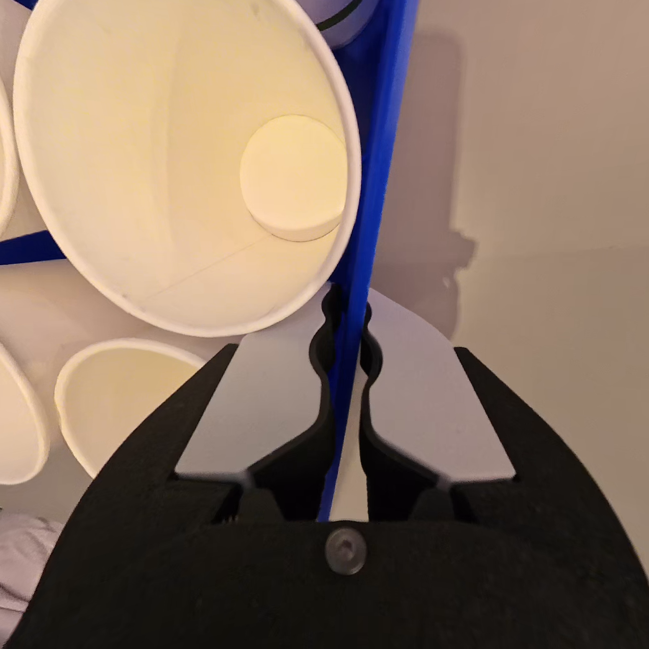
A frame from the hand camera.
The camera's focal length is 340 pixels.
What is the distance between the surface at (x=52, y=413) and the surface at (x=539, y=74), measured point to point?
roughly 247 mm
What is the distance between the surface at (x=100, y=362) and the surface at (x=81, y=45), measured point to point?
roughly 91 mm
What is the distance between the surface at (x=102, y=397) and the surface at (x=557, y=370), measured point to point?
roughly 233 mm
